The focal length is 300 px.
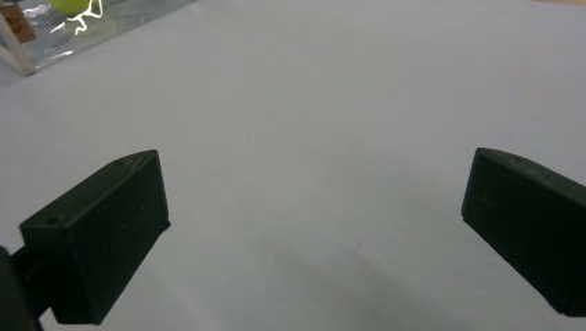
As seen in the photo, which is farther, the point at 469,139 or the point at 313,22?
the point at 313,22

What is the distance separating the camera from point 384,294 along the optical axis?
12.6cm

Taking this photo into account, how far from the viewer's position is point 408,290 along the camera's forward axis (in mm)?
126

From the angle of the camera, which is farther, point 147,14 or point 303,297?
point 147,14

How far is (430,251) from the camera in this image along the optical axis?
0.136m

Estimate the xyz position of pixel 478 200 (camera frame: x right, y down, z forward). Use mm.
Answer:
(52, 10, 84)

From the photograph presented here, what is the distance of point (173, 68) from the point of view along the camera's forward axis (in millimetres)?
275

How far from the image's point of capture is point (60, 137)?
0.725ft

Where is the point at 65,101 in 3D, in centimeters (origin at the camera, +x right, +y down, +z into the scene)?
(-19.4, -5.5, 25.5)

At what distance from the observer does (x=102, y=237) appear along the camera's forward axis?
6.2cm

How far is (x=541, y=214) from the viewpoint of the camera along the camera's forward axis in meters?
0.067

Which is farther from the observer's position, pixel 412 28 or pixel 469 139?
pixel 412 28

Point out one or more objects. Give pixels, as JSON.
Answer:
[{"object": "box", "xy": [42, 35]}]

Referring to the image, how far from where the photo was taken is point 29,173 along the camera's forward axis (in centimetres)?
19.8

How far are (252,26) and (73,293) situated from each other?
316mm

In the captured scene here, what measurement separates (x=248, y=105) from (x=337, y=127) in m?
0.071

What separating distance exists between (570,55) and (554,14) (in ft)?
0.255

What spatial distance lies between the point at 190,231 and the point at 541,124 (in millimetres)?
215
